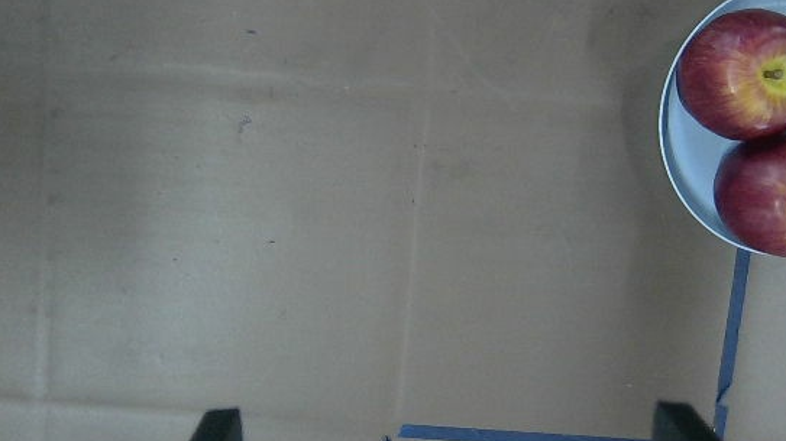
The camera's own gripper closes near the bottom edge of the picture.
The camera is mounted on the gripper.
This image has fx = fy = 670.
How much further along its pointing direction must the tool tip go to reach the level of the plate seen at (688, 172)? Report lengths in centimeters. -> 30.4cm
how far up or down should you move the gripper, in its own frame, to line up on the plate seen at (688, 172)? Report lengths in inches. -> 1.1in up
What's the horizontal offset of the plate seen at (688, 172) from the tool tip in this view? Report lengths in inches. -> 7.4in right
